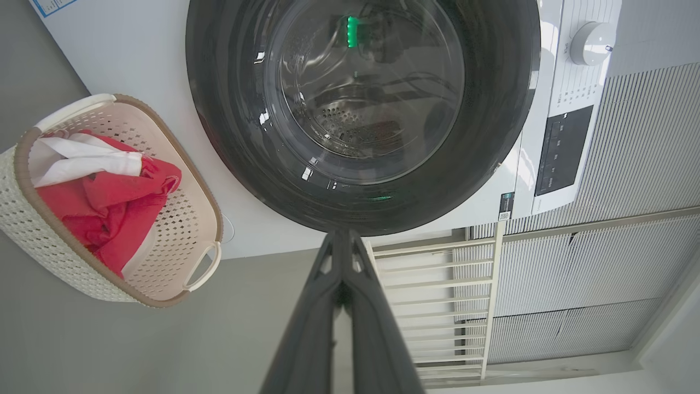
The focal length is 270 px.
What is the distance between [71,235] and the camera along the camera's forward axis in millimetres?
269

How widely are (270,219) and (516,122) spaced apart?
457 millimetres

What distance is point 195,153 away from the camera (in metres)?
0.468

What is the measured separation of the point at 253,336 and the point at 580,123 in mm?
916

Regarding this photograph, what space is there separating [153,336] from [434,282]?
1.684m

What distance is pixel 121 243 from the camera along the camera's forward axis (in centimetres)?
33.4

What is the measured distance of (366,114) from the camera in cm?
44.4

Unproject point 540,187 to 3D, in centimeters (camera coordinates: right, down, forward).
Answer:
(34.7, -0.5, 48.0)

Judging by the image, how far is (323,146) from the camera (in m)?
0.476

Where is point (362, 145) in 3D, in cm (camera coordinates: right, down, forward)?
(2.2, -7.9, 46.8)

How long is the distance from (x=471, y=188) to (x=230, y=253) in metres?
0.518

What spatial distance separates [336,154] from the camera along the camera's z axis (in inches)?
18.93

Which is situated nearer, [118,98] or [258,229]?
[118,98]

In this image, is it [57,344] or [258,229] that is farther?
[258,229]

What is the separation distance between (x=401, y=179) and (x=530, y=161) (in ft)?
0.736

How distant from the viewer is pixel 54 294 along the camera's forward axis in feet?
1.127

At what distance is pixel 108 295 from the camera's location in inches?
13.52

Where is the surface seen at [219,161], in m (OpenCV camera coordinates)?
(-0.234, -0.052, 0.476)

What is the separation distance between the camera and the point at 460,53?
1.192 feet

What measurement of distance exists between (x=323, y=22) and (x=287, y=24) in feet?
0.168
